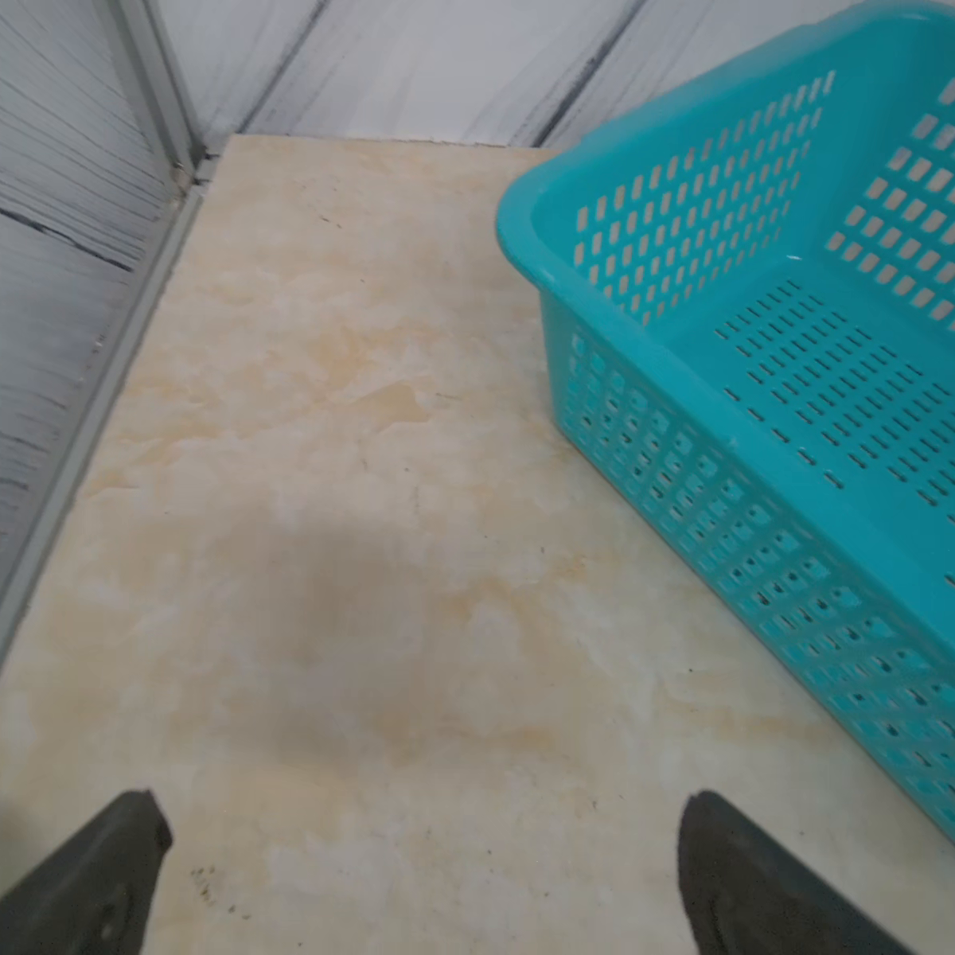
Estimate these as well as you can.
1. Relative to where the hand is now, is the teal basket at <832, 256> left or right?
right
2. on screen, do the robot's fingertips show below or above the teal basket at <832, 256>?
below
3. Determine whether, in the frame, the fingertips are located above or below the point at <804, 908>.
above
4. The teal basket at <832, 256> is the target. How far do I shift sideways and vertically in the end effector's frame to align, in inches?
right: 9.5, up: 2.8
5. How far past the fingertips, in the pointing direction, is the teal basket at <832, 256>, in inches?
10.5
